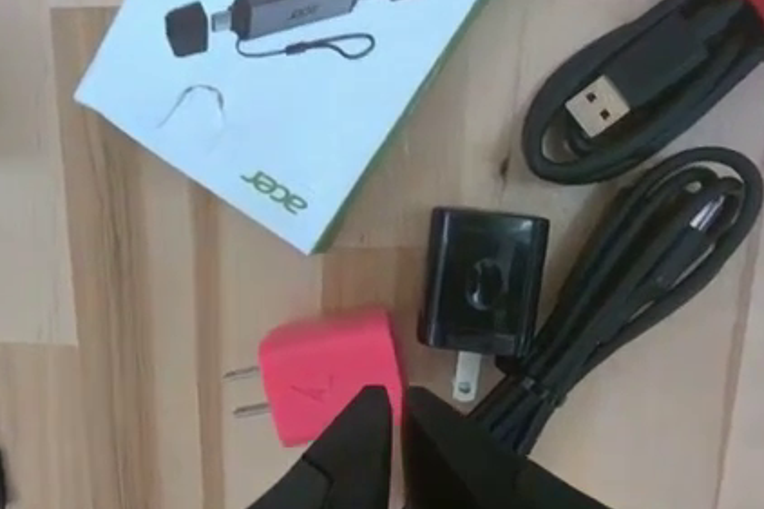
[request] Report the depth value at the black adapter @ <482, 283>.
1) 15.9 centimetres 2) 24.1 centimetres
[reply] 1
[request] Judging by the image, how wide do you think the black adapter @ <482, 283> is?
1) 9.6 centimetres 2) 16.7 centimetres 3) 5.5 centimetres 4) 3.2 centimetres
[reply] 4
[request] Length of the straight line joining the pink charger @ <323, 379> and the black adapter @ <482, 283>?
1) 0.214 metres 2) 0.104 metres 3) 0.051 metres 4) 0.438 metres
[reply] 3
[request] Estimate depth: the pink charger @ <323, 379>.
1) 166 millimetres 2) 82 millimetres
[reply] 1
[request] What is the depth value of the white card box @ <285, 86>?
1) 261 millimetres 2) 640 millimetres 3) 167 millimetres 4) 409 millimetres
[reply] 3
